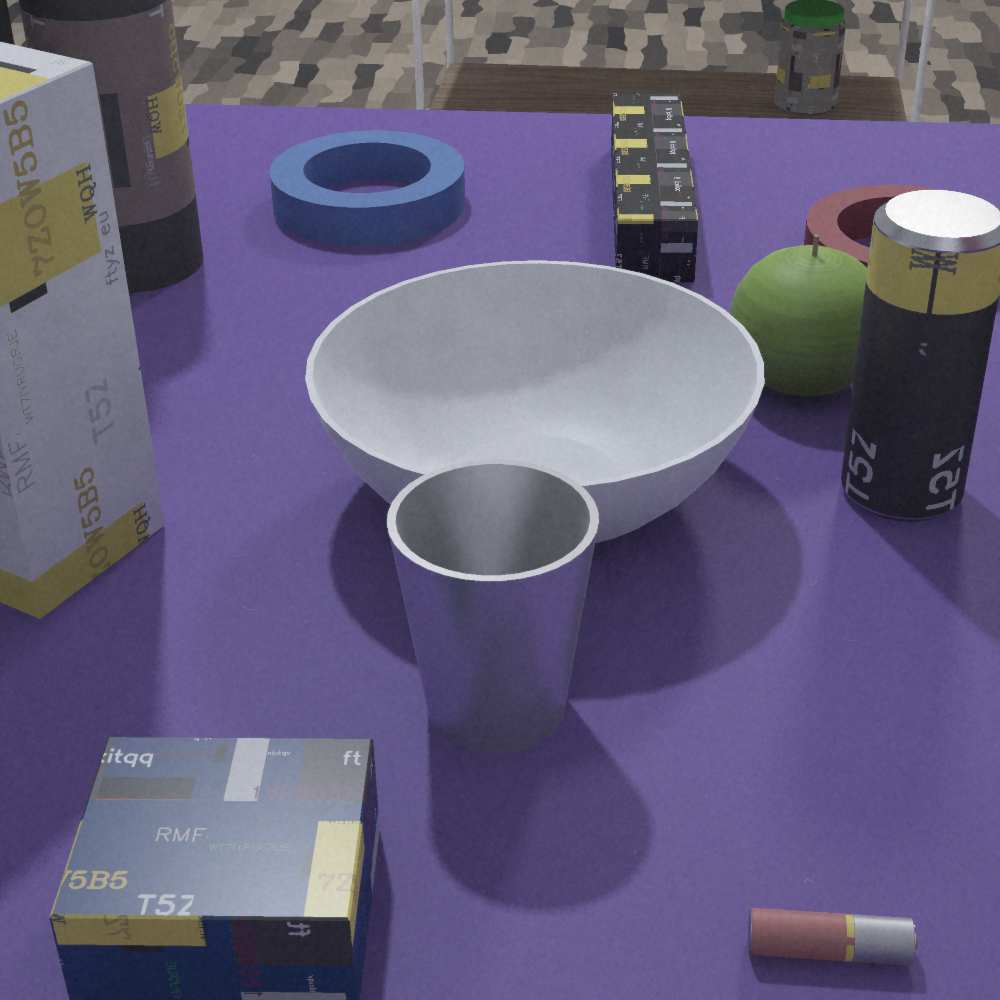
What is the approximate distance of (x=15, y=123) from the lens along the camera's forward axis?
0.571 m

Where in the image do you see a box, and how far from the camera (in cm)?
(221, 871), 48.8 cm

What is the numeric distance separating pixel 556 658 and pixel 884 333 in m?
0.204

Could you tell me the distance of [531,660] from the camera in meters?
0.562

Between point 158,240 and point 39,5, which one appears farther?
point 158,240

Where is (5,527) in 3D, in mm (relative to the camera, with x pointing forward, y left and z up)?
(637, 192, -11)

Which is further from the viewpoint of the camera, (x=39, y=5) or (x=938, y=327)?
(x=39, y=5)

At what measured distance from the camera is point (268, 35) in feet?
12.337

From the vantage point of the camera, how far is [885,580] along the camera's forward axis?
67.3cm

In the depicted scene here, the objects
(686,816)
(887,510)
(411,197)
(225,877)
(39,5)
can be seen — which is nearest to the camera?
(225,877)

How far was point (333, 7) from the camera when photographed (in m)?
3.924

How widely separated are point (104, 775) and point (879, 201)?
0.590 metres

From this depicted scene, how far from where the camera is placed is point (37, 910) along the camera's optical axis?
1.746 ft

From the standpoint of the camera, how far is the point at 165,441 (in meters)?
0.768

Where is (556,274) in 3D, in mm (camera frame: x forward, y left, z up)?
(771, -27, 106)

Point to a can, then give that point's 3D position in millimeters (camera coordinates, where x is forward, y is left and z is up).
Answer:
(922,353), at (656, -169, 59)

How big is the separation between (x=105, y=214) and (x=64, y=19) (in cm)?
23.6

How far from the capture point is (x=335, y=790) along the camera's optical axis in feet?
1.693

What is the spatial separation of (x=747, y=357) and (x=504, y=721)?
0.702 feet
